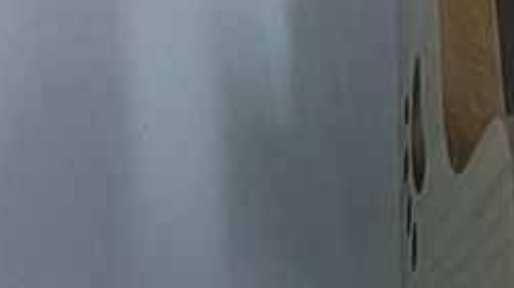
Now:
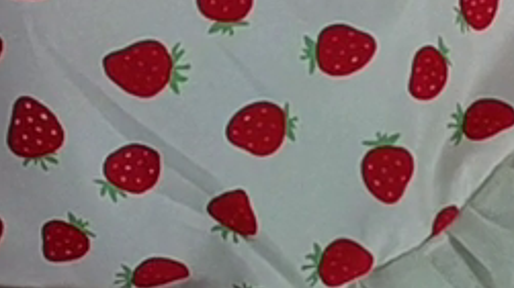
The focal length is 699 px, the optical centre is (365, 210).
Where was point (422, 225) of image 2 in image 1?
out of view
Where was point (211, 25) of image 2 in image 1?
out of view
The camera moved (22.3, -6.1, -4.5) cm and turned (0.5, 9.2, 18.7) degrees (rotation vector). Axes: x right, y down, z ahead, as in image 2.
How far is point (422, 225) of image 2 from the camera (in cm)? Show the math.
In image 1: out of view, so can't triangulate
Estimated depth ≈ 21.8 cm
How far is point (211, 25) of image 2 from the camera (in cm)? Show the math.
In image 1: out of view, so can't triangulate
Estimated depth ≈ 18.7 cm
